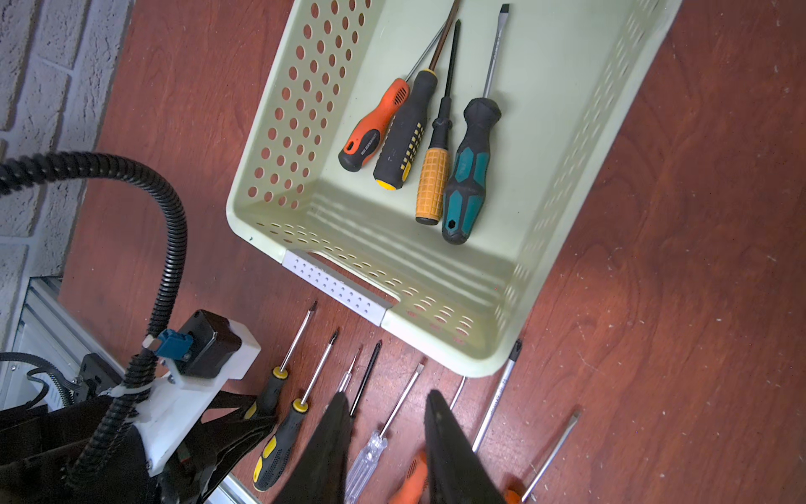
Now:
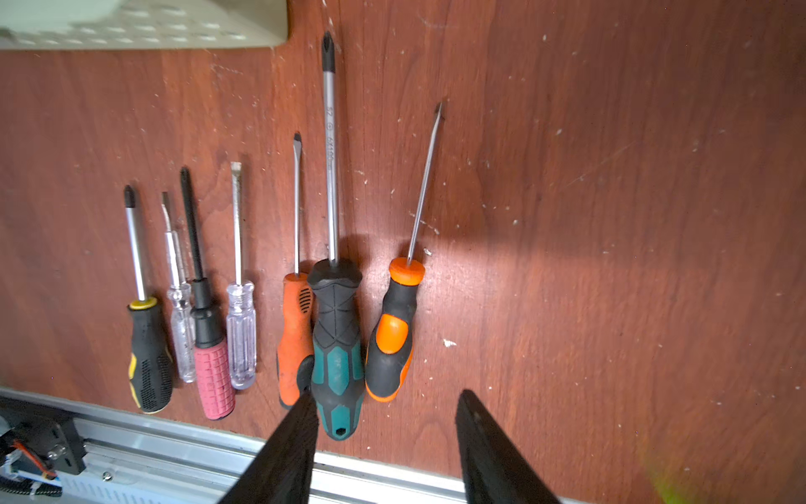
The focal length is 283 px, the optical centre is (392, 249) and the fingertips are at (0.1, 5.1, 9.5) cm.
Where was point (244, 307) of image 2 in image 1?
[374, 456]
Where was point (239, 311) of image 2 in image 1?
[369, 458]
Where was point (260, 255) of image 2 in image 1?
[403, 422]
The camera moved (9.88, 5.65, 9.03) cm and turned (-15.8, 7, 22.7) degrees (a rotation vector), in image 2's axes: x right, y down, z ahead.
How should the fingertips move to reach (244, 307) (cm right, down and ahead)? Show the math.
In image 1: (374, 456)
Lens distortion: small
Corrected for the turn = (374, 456) rotated by (15.8, -7, -22.7) degrees = (401, 354)
Shift in x = 401 - 244 = 157 px
Pixels from centre = 401 - 392 = 9 px
Depth = (focal length * move right - pixels from centre * move ahead) / shift = (283 * 9.88 - 9 * 9.03) / 157 = (2796.04 - 81.27) / 157 = 2714.77 / 157 = 17.3 cm
Right of the camera: about -9.1 cm
Down from the camera: about 3.3 cm
From the fingertips = (right, down, depth) - fingertips = (-9.1, 3.3, 17.3) - (0.1, 5.1, 9.5) = (-9.2, -1.8, 7.8) cm
Is that point where the fingertips would close? no
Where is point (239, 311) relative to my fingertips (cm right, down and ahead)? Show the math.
In image 1: (369, 458)
Lens distortion: small
Corrected for the turn = (369, 458) rotated by (15.8, -7, -22.7) degrees = (398, 357)
Shift in x = 398 - 239 = 159 px
Pixels from centre = 398 - 392 = 6 px
Depth = (focal length * move right - pixels from centre * move ahead) / shift = (283 * 9.88 - 6 * 9.03) / 159 = (2796.04 - 54.18) / 159 = 2741.86 / 159 = 17.2 cm
Right of the camera: about -9.3 cm
Down from the camera: about 3.6 cm
From the fingertips = (right, down, depth) - fingertips = (-9.3, 3.6, 17.2) - (0.1, 5.1, 9.5) = (-9.4, -1.5, 7.7) cm
Is that point where the fingertips would close? no
